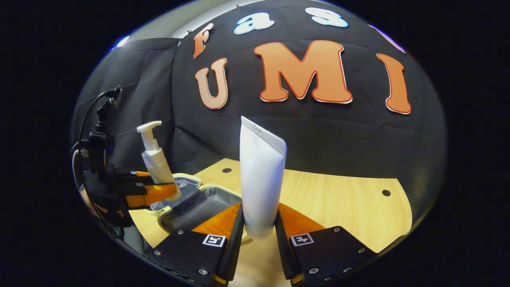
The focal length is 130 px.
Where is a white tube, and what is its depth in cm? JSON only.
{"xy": [263, 148], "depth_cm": 8.1}
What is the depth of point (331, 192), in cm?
40.6
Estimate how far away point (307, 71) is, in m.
0.34
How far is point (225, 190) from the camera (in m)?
0.40
